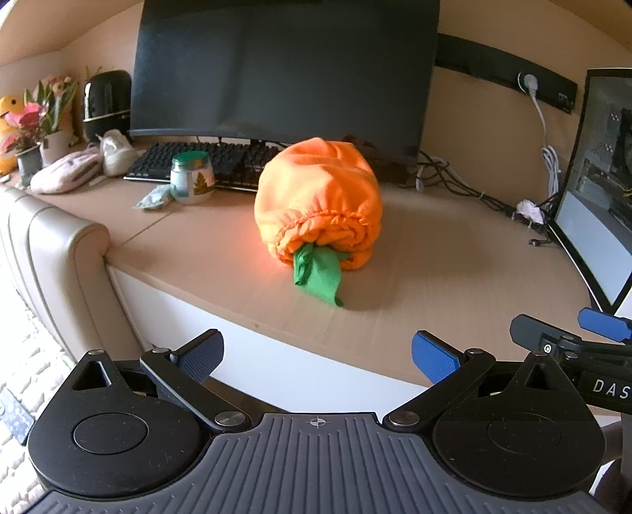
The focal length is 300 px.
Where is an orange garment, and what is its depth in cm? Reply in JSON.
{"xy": [319, 191], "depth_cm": 31.6}
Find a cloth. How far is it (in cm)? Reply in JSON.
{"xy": [316, 265], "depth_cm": 31.8}
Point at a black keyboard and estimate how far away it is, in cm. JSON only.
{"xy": [237, 165], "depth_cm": 54.1}
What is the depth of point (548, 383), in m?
0.067
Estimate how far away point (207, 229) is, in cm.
41.4
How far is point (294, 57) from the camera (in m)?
0.448
